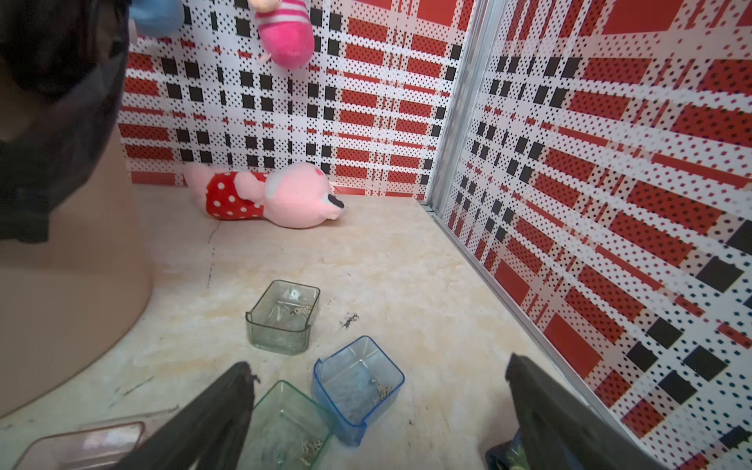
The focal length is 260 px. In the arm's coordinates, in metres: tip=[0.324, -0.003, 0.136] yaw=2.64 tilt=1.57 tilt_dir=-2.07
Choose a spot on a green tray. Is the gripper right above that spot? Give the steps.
Green tray: at (289, 426)
Going straight down, the gripper lands: below the image
Error right in the image ≈ -0.048 m
Error up in the image ≈ 0.050 m
Image right, in the arm's axes = (cos(yaw), sin(yaw)) = (cos(2.64), sin(2.64)) = (-0.877, 0.481)
Image up, in the arm's axes = (-sin(yaw), cos(yaw)) = (-0.481, -0.877)
Move = error right * image right + error up * image up = -0.048 * (-0.877, 0.481) + 0.050 * (-0.481, -0.877) = (0.018, -0.067) m
Goal = tip + move = (0.324, -0.003) + (0.018, -0.067) = (0.342, -0.070) m
Length of the move = sqrt(0.018^2 + (-0.067)^2) = 0.069 m
Lined up (within 0.02 m)? 0.069 >= 0.02, so no
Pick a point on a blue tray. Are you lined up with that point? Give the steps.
Blue tray: at (358, 382)
Going straight down, the gripper lands: below the image
Error right in the image ≈ -0.001 m
Error up in the image ≈ 0.086 m
Image right, in the arm's axes = (cos(yaw), sin(yaw)) = (cos(2.64), sin(2.64)) = (-0.877, 0.481)
Image up, in the arm's axes = (-sin(yaw), cos(yaw)) = (-0.481, -0.877)
Move = error right * image right + error up * image up = -0.001 * (-0.877, 0.481) + 0.086 * (-0.481, -0.877) = (-0.040, -0.076) m
Goal = tip + move = (0.324, -0.003) + (-0.040, -0.076) = (0.284, -0.079) m
Length of the move = sqrt((-0.040)^2 + (-0.076)^2) = 0.086 m
Lined up (within 0.02 m)? 0.086 >= 0.02, so no
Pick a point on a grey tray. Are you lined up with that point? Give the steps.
Grey tray: at (282, 317)
Going straight down, the gripper lands: below the image
Error right in the image ≈ -0.083 m
Error up in the image ≈ 0.141 m
Image right, in the arm's axes = (cos(yaw), sin(yaw)) = (cos(2.64), sin(2.64)) = (-0.877, 0.481)
Image up, in the arm's axes = (-sin(yaw), cos(yaw)) = (-0.481, -0.877)
Move = error right * image right + error up * image up = -0.083 * (-0.877, 0.481) + 0.141 * (-0.481, -0.877) = (0.005, -0.164) m
Goal = tip + move = (0.324, -0.003) + (0.005, -0.164) = (0.329, -0.167) m
Length of the move = sqrt(0.005^2 + (-0.164)^2) = 0.164 m
Lined up (within 0.02 m)? 0.164 >= 0.02, so no
